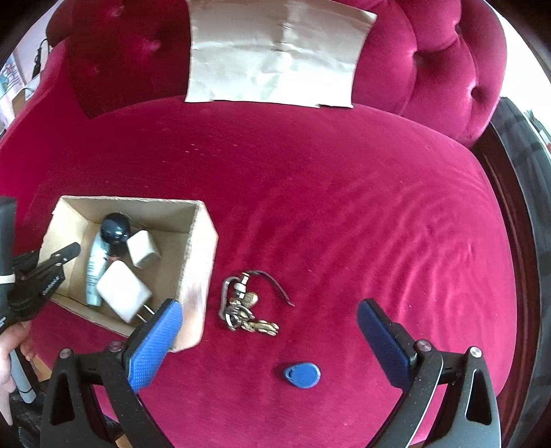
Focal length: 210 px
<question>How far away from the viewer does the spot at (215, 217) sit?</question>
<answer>about 22.7 cm</answer>
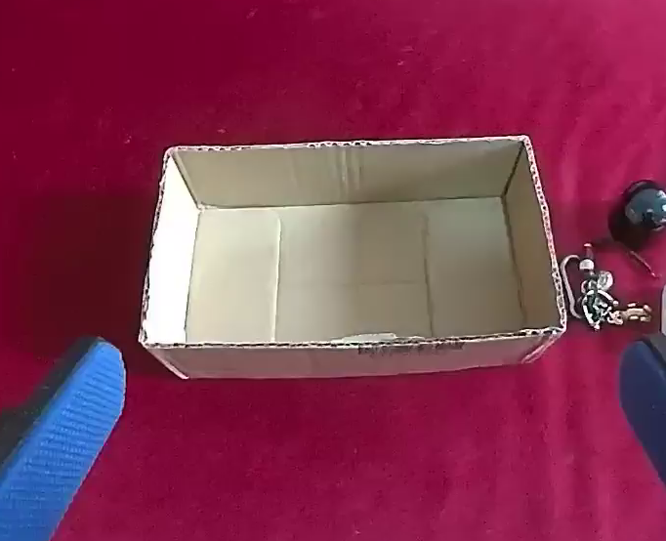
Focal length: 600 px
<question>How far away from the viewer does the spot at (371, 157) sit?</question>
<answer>about 32.9 cm</answer>
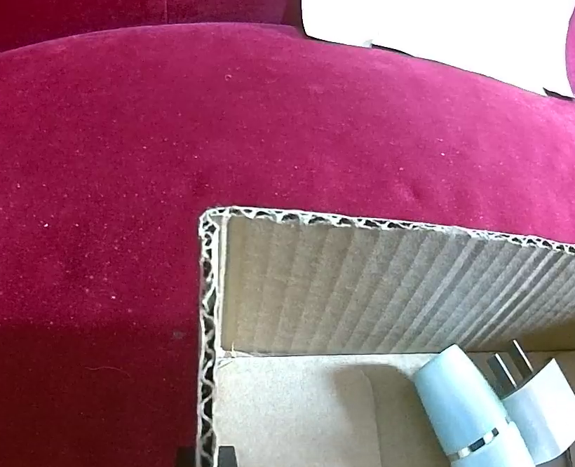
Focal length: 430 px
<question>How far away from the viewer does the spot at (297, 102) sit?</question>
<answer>about 25.1 cm</answer>
